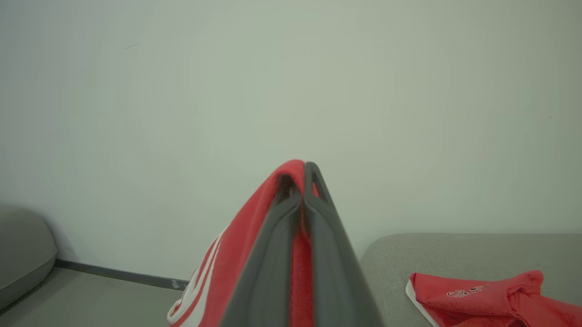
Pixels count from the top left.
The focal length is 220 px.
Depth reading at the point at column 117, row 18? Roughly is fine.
About 55 cm.
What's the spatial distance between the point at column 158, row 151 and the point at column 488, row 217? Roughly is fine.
About 87 cm.
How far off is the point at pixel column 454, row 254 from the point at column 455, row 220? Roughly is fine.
About 12 cm.
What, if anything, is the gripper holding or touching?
A red cloth with white stripes.
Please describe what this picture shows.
A gripper holds up a red fabric item with white stripes in front of a pale wall, while another red fabric item rests on a grey surface to the right.
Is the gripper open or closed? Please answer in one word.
Closed
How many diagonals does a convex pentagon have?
A convex pentagon has five diagonals.
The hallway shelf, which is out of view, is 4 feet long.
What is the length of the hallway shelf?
4 feet
